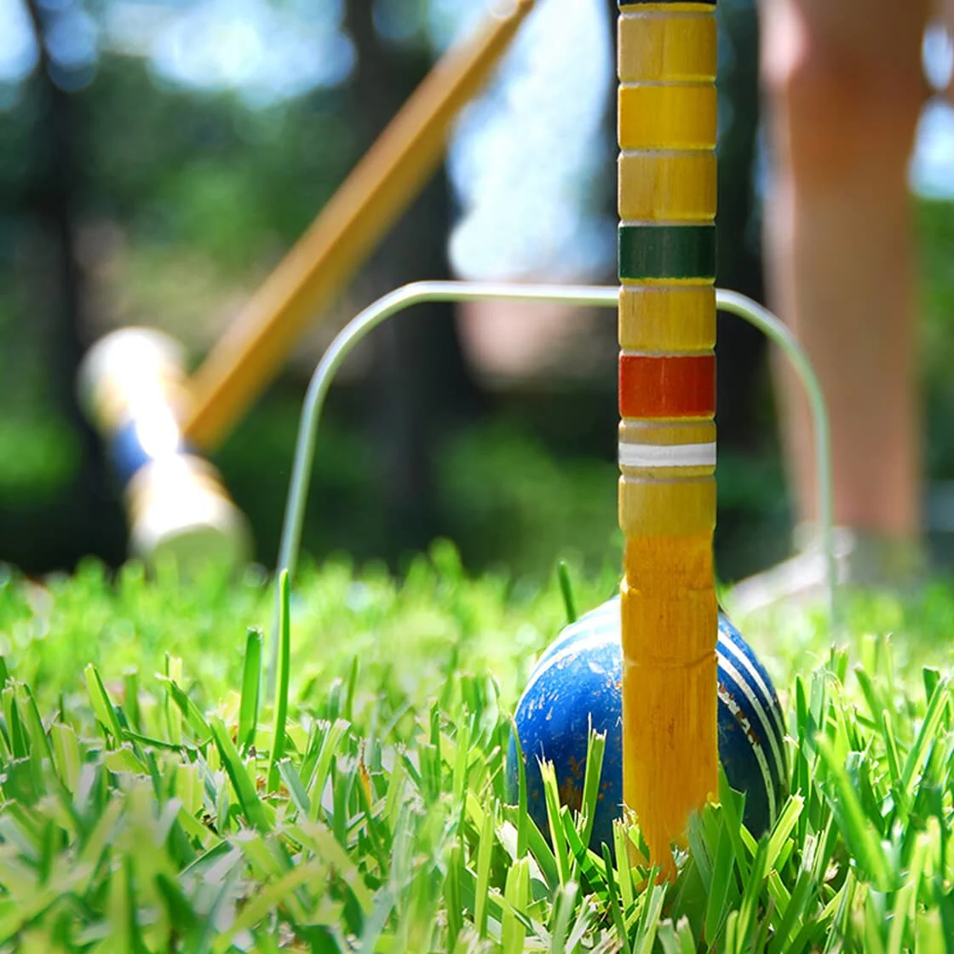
The estimated width of the blue croquet ball is 7.9 centimetres.
From the viewpoint of this photo, the blade of grass near (280, 682) is 62.9 centimetres away.
From the lens, the blue croquet ball is about 58.9 centimetres away.
